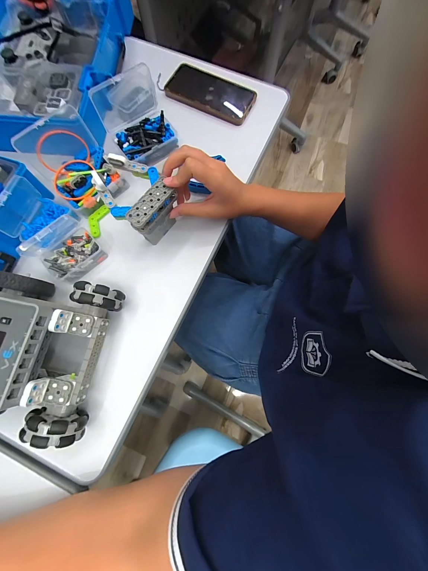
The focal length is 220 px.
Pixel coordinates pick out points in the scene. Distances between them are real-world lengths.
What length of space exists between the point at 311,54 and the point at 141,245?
4.654ft

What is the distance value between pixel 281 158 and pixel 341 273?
0.970 metres

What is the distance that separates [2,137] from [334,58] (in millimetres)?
1458

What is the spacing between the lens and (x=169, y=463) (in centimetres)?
52.4

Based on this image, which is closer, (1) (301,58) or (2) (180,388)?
(2) (180,388)

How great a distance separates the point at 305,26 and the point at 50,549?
5.099 feet

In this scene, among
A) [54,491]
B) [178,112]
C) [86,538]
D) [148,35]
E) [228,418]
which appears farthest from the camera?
[148,35]

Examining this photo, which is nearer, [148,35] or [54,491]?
[54,491]

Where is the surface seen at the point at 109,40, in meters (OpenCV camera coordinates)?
(-0.182, -0.427, 0.387)

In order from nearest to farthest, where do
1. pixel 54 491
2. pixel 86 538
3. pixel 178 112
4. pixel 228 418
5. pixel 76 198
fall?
pixel 86 538
pixel 54 491
pixel 76 198
pixel 178 112
pixel 228 418

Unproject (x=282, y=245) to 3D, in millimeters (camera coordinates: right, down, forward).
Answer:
(153, -89, 493)

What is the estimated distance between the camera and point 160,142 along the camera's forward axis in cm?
36.3

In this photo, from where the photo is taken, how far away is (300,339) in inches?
10.55

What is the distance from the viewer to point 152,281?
0.336m

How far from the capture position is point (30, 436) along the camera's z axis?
0.742ft

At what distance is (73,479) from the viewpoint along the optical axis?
0.265m

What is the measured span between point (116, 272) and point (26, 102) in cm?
27.8

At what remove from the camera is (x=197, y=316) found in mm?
485

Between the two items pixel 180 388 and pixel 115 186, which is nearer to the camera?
pixel 115 186

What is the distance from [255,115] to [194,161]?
0.749ft

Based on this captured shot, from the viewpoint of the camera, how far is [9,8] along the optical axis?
381 mm

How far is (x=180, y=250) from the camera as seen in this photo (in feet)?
1.136

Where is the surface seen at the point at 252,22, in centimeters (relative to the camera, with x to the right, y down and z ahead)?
(21.8, -150.3, 126.7)
